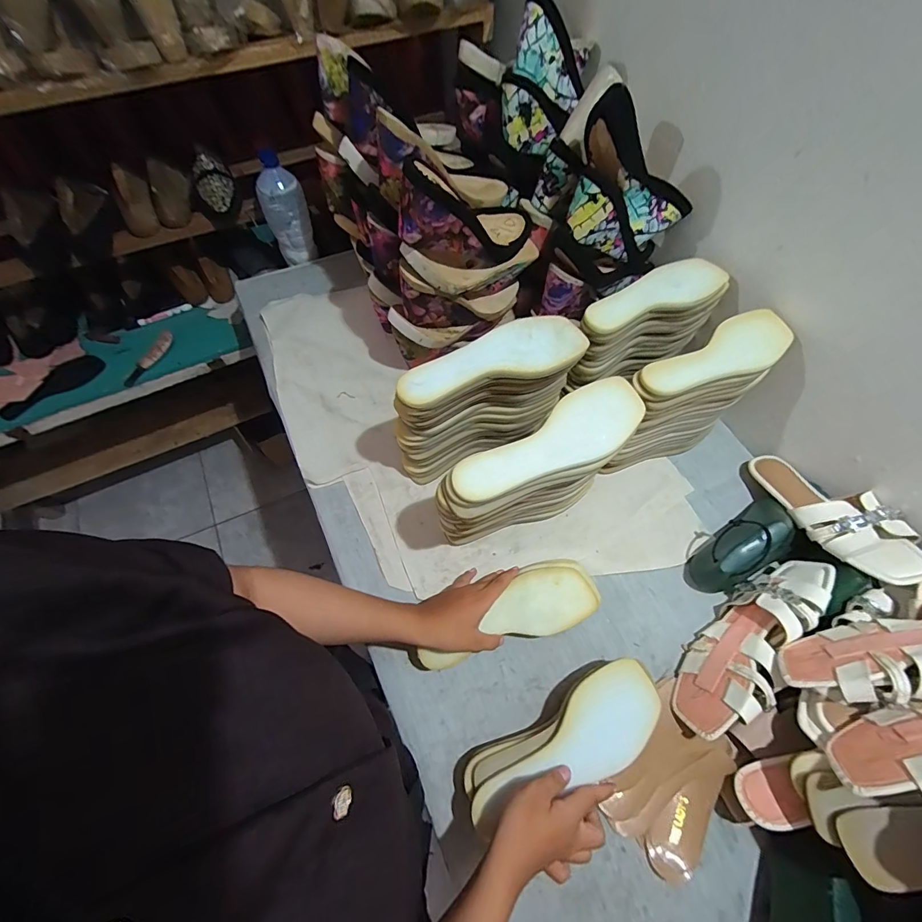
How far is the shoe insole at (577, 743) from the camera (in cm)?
45.3
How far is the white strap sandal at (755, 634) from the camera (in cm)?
53.7
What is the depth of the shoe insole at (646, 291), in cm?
59.9
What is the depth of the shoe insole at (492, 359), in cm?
50.6
